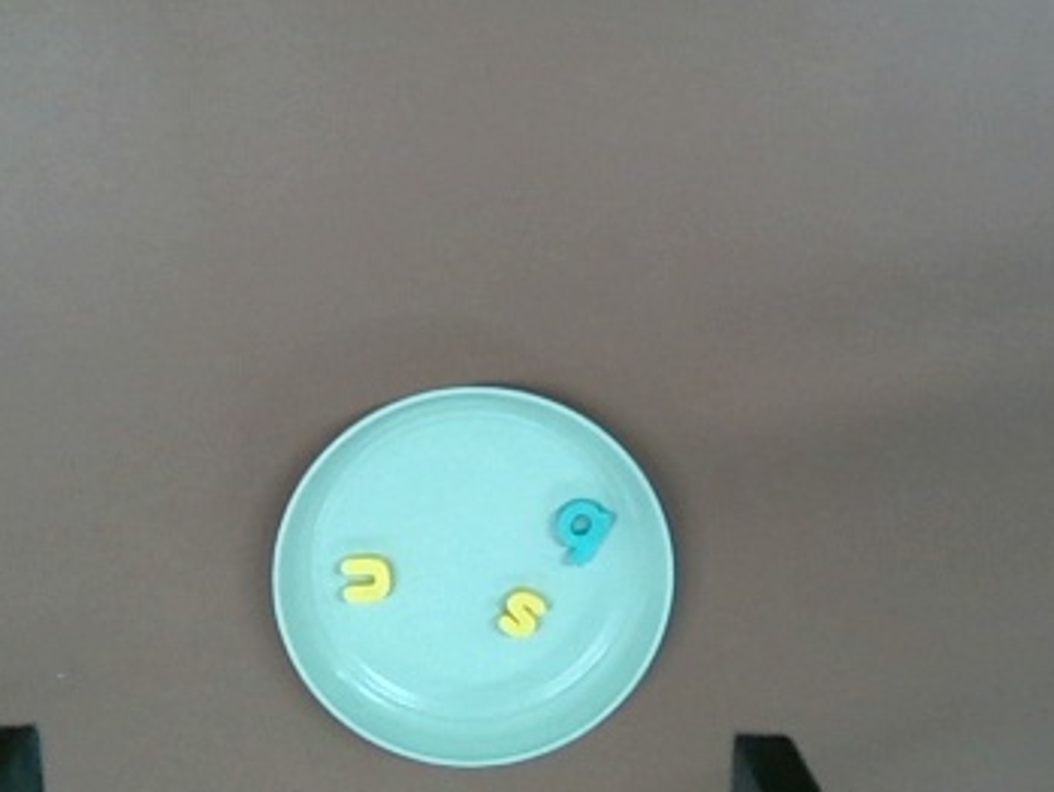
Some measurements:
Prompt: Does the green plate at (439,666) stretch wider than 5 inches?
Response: Yes.

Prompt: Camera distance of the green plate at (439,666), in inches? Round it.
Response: About 24 inches.

